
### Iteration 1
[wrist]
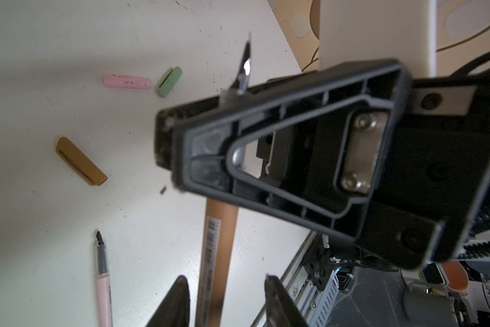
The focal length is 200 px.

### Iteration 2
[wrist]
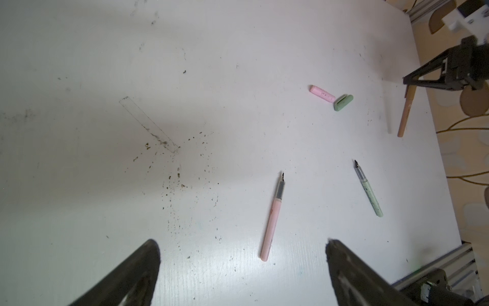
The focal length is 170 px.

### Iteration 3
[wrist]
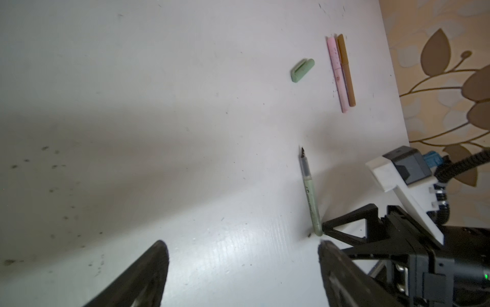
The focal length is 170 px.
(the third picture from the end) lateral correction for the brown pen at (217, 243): 0.4 centimeters left
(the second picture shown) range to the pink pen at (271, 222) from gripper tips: 17.0 centimeters

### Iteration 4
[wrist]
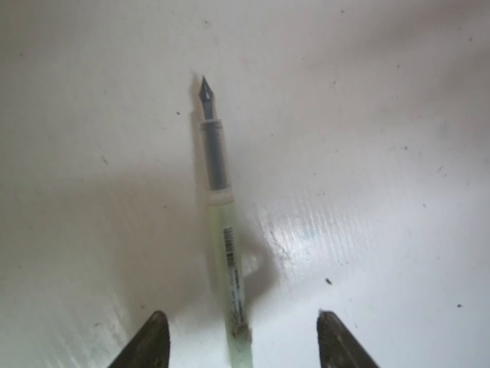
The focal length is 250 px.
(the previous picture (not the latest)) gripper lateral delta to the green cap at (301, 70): 9.4 centimeters right
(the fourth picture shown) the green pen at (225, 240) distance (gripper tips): 3.4 centimeters
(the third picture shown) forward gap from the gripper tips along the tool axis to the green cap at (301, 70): 23.3 centimeters
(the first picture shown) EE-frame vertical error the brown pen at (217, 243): 3.3 centimeters up
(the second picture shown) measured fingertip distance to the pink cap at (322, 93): 32.9 centimeters
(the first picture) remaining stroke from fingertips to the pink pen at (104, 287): 7.0 centimeters
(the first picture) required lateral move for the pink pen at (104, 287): left
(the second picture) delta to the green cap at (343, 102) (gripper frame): 21.3 centimeters right, 1.5 centimeters up, 30.0 centimeters forward
